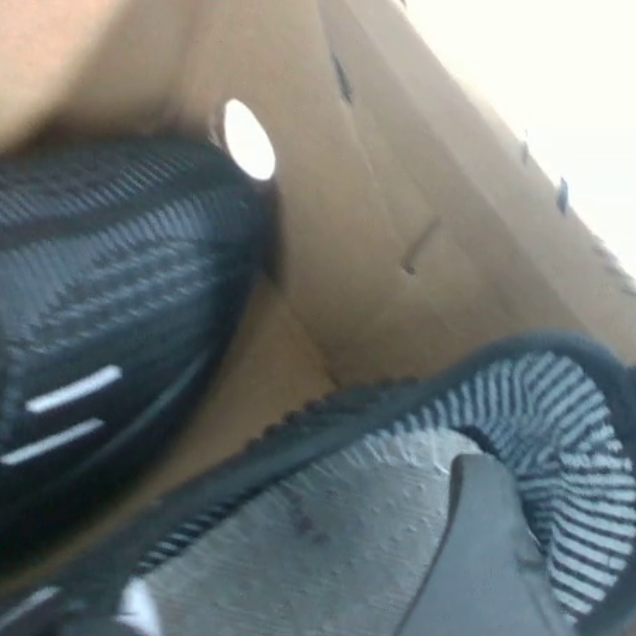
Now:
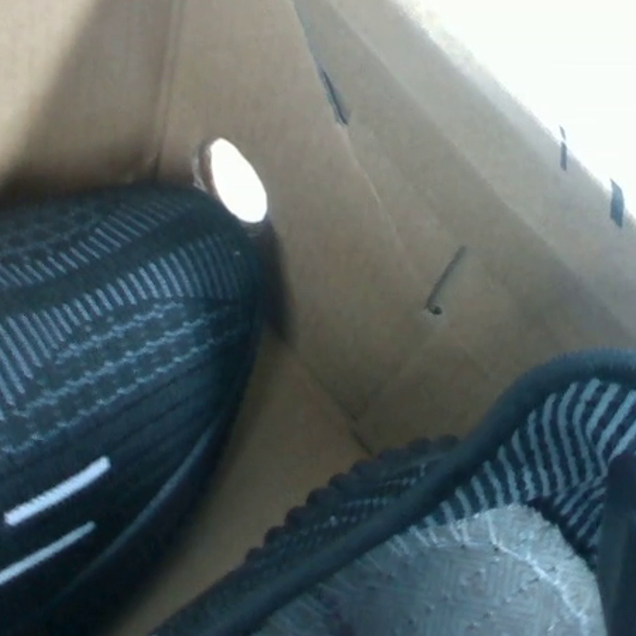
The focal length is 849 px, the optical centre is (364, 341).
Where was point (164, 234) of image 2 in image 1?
[182, 182]
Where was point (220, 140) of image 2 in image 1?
[235, 101]
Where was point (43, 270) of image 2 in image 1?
[78, 204]
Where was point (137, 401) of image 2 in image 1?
[147, 322]
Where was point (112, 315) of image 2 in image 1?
[133, 248]
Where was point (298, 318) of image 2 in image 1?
[291, 268]
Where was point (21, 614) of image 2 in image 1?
[36, 489]
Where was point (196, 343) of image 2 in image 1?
[201, 279]
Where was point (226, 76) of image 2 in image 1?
[249, 48]
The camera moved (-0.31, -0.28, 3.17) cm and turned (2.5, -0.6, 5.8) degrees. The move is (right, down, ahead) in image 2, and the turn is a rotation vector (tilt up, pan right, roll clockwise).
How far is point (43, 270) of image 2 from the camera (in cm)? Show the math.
Same point in image 1: (78, 204)
Lens distortion: small
Without the rotation = (78, 204) rotated by (-2.5, 0.6, -5.8) degrees = (79, 271)
Disparity in x = 79 - 43 = 36 px
Pixels from centre = 79 - 364 = -285 px
Depth = (focal length * move right - pixels from centre * move ahead) / disparity = (849 * (-0.31) - (-285) * 3.17) / 36 = (-263.19 - (-903.45)) / 36 = 640.26 / 36 = 17.8 cm
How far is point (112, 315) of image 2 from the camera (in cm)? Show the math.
Same point in image 1: (133, 248)
Lens distortion: small
Without the rotation = (133, 248) rotated by (-2.5, 0.6, -5.8) degrees = (137, 309)
Disparity in x = 137 - 112 = 25 px
Pixels from centre = 137 - 364 = -227 px
Depth = (focal length * move right - pixels from centre * move ahead) / disparity = (849 * (-0.31) - (-227) * 3.17) / 25 = (-263.19 - (-719.59)) / 25 = 456.4 / 25 = 18.3 cm
